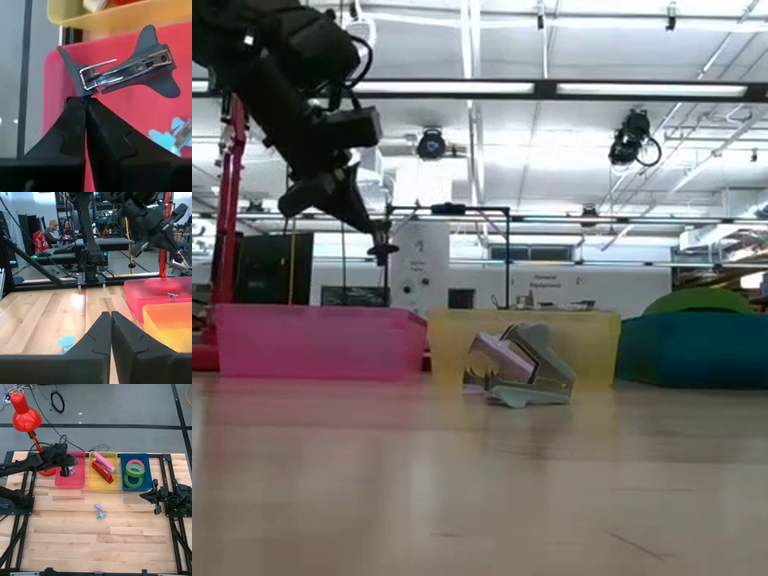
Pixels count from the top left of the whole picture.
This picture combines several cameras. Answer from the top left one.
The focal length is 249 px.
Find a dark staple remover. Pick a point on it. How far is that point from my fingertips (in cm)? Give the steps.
Where the fingertips would meet: pixel (86, 111), depth ≈ 11.0 cm
Dark staple remover: pixel (126, 71), depth ≈ 11.6 cm
Forward = object depth − fingertip depth = 11.6 − 11.0 = 0.6 cm
Right of the fingertips ≈ 2.0 cm
Down from the fingertips ≈ -1.8 cm
Distance = √(forward² + right² + down²) = √(0.6² + 2.0² + (-1.8)²) = 2.8 cm
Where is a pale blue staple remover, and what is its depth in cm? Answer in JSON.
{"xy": [176, 135], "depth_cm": 21.6}
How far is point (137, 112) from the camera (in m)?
0.265
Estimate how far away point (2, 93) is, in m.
1.815
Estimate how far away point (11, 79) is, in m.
1.768
